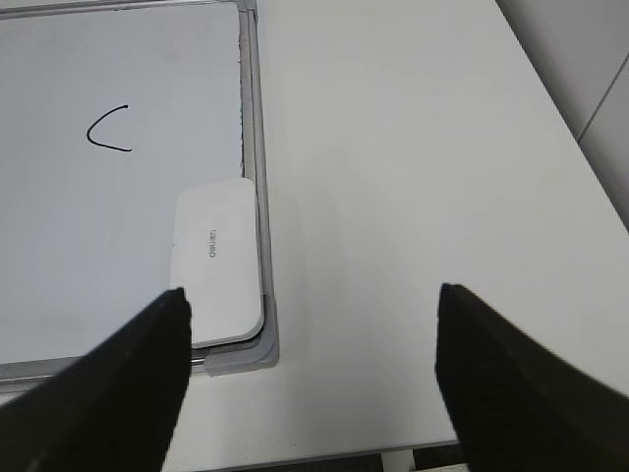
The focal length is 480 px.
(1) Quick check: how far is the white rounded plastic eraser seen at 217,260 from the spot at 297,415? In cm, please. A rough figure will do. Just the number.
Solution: 11
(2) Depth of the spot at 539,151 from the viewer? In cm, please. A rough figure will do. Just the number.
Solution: 43
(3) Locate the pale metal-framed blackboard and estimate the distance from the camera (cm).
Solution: 119,247, 38cm
